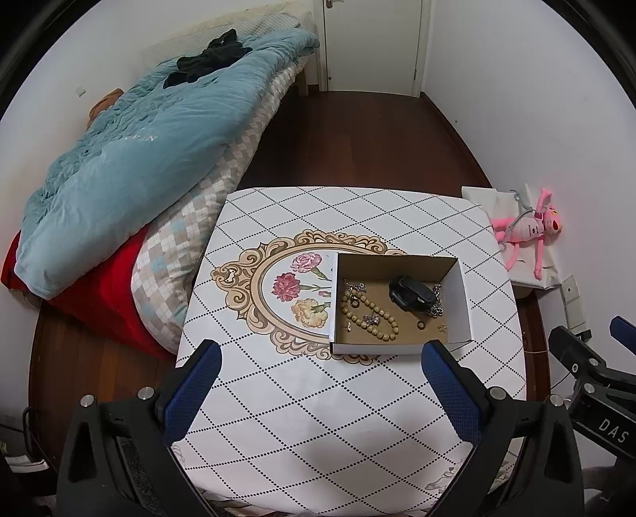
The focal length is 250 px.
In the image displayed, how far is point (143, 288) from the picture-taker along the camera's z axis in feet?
1.156

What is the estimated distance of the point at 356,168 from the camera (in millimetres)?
1187

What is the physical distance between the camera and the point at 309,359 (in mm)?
318

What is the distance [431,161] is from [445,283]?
3.893ft

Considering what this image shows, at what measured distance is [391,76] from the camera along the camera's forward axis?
5.234 feet

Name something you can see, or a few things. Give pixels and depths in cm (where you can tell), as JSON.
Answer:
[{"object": "blue quilt", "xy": [131, 159], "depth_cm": 33.2}, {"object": "beaded bracelet", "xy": [372, 314]}, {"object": "shallow cardboard box", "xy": [463, 302], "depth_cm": 27.8}, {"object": "silver chain", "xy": [437, 304]}, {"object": "tabletop", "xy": [302, 430], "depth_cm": 27.0}, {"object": "small ring", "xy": [420, 325]}]

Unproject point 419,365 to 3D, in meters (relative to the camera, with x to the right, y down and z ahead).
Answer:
(0.140, 0.134, 0.304)

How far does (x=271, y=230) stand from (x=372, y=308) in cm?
22.3

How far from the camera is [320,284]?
37.4 centimetres

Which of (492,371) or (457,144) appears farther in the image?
(457,144)

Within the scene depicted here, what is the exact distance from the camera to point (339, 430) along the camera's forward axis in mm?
268

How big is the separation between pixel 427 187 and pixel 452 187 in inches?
6.39

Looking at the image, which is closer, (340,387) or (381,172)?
(340,387)

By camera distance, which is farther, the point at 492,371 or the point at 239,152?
the point at 239,152

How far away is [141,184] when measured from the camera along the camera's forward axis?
1.125 feet

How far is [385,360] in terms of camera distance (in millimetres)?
312

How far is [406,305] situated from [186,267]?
0.398 metres

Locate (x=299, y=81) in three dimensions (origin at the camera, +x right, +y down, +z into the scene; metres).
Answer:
(-0.174, -1.616, 1.625)
